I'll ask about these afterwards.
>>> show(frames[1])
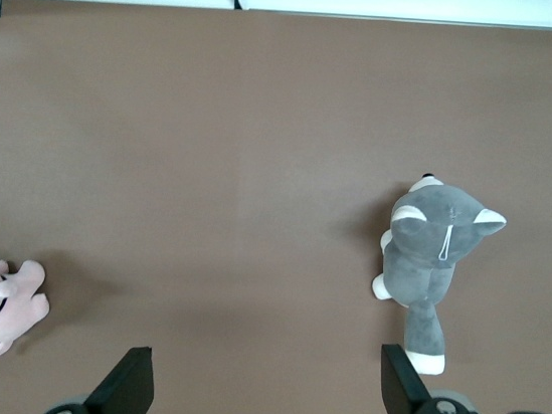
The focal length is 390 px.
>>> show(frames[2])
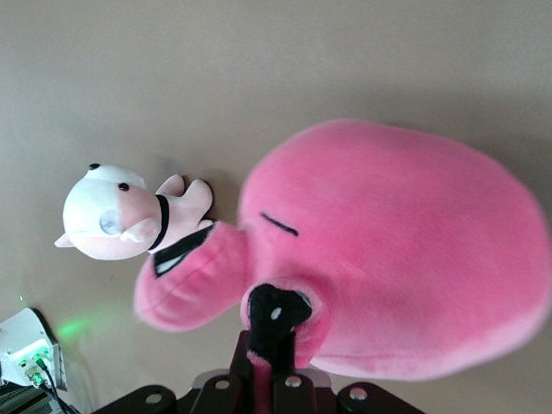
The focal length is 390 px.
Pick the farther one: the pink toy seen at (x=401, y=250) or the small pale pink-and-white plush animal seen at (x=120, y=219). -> small pale pink-and-white plush animal
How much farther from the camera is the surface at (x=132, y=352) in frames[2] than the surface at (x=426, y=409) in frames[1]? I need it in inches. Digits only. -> 27
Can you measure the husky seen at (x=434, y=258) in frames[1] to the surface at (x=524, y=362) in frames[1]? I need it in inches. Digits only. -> 12
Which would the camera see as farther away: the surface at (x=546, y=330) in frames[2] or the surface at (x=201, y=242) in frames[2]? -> surface at (x=546, y=330) in frames[2]
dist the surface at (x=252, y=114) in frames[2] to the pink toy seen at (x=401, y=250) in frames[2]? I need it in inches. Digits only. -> 12
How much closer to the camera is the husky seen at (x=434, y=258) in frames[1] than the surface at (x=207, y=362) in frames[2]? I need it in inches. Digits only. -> 6
